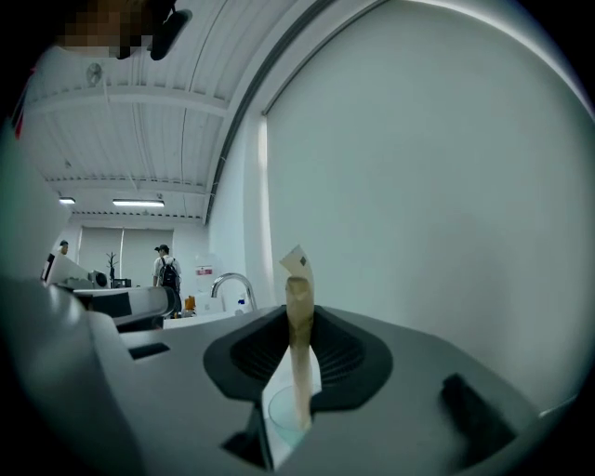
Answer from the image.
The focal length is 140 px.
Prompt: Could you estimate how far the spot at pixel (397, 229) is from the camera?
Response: around 33 centimeters

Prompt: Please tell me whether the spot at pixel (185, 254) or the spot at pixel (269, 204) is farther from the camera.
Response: the spot at pixel (185, 254)

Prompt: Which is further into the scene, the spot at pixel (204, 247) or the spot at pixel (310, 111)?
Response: the spot at pixel (204, 247)

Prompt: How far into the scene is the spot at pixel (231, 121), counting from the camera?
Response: around 122 centimeters

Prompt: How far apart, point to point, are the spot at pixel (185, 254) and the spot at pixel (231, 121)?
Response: around 366 centimeters

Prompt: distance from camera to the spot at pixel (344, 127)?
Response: around 46 centimeters

